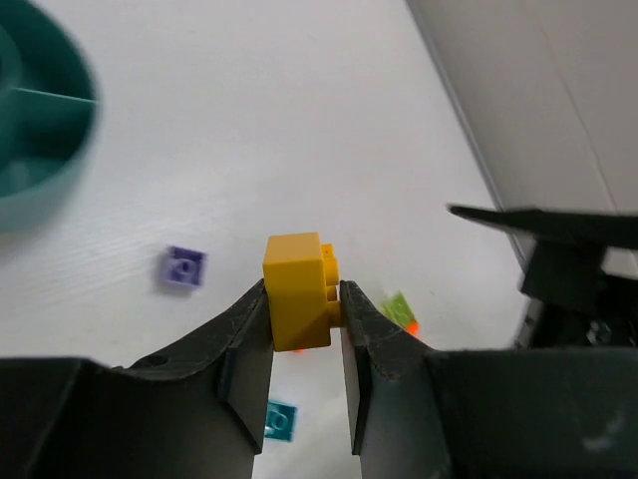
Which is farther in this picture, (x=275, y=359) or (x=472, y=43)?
(x=472, y=43)

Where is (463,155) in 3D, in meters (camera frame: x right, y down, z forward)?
(0.243, -0.155, 0.669)

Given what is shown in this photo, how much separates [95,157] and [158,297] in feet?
0.433

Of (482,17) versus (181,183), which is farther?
(482,17)

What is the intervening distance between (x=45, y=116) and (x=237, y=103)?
0.209 meters

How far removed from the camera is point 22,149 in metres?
0.279

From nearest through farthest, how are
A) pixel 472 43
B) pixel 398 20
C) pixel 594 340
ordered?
1. pixel 594 340
2. pixel 398 20
3. pixel 472 43

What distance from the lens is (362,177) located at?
1.680 ft

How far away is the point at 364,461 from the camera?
29 mm

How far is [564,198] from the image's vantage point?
0.678 metres

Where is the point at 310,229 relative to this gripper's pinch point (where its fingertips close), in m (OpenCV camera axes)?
(-0.007, -0.034, 0.295)

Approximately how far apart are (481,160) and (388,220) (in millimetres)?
318

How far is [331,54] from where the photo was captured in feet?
1.762

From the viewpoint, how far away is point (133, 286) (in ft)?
1.066

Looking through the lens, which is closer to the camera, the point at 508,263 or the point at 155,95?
the point at 155,95

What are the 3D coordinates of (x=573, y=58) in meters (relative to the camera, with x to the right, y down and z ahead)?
(0.394, -0.292, 0.603)

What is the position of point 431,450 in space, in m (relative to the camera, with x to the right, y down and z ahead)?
(0.008, 0.015, 0.029)

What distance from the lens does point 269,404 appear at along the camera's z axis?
6.7 centimetres

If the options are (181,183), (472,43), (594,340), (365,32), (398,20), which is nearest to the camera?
(594,340)

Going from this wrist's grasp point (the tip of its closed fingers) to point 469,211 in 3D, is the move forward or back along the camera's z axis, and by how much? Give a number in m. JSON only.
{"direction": "forward", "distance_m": 0.094}

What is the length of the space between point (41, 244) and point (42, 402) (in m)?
0.326

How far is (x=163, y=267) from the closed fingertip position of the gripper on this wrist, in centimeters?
23.5

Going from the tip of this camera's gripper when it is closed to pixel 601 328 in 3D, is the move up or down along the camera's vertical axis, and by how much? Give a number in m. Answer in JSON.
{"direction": "down", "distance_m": 0.034}

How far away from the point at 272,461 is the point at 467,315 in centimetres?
54.6

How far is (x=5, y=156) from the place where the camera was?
26.7cm

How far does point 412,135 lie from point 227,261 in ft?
1.207

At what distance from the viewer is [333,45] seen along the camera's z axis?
1.784 feet
